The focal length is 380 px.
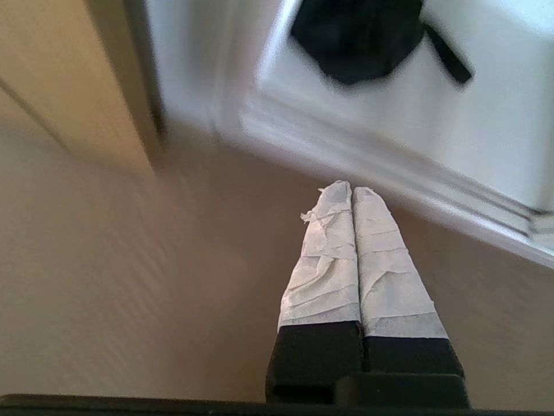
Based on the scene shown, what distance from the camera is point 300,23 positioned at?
0.697 m

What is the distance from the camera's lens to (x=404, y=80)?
0.840 meters

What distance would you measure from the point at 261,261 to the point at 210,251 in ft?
0.344

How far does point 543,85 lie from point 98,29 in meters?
1.108

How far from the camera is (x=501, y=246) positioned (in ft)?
2.910

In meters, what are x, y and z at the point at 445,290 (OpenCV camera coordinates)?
(0.413, 0.203, 0.878)

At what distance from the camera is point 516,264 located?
0.948 meters

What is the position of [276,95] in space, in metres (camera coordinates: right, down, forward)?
(0.002, -0.226, 0.762)

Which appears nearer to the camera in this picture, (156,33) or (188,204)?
(156,33)

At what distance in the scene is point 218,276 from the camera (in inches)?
29.39

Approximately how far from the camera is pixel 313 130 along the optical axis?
0.772 meters

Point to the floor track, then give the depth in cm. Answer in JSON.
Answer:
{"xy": [381, 168], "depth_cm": 79.9}

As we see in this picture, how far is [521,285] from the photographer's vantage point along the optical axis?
944 mm

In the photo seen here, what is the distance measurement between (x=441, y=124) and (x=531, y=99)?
0.309m

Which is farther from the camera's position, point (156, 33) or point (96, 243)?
point (96, 243)

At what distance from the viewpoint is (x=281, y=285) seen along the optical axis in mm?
776

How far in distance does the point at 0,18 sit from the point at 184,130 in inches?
17.25

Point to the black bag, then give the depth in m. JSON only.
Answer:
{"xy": [358, 34], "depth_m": 0.735}

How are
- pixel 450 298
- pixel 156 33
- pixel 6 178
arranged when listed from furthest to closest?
pixel 450 298 > pixel 6 178 > pixel 156 33
